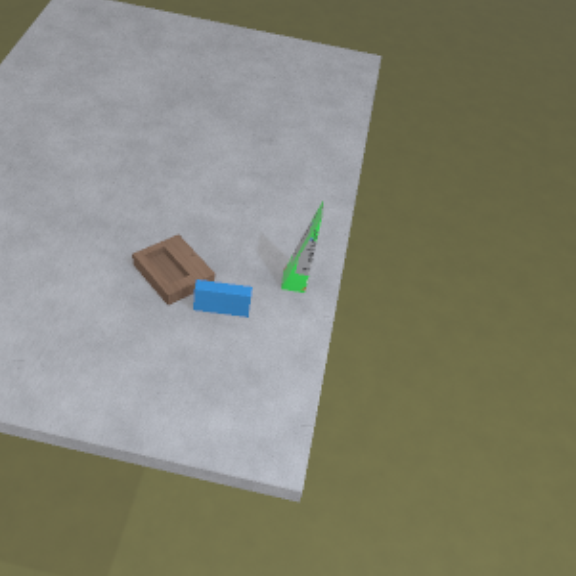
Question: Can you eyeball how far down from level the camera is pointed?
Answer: approximately 47 degrees

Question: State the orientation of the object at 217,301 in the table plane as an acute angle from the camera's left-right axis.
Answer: approximately 3 degrees

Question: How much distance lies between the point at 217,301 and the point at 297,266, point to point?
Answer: approximately 5in

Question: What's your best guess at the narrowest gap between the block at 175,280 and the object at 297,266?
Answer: approximately 4in

